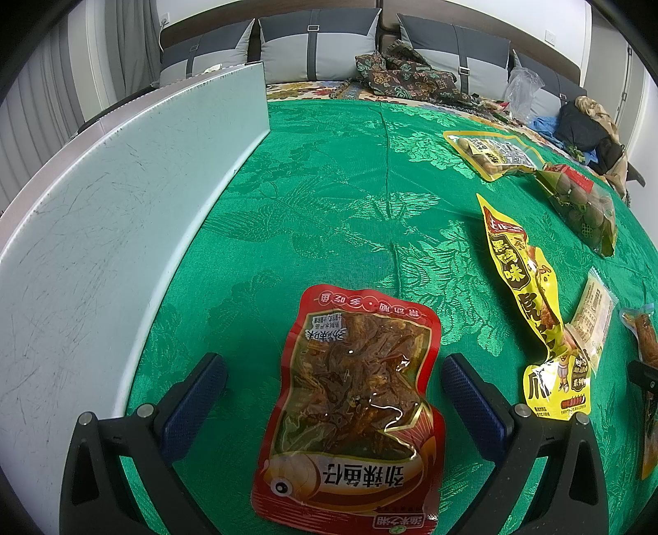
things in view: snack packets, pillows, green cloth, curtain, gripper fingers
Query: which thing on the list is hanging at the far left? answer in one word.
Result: curtain
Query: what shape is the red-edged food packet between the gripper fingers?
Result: it's roughly rectangular with rounded top corners and sides that pinch in partway down.
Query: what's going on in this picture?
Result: a gripper is held over a red-edged food packet on a green patterned cloth, with more snack packets to the right and grey pillows in the background.
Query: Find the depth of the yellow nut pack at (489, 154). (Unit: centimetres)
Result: 22 centimeters.
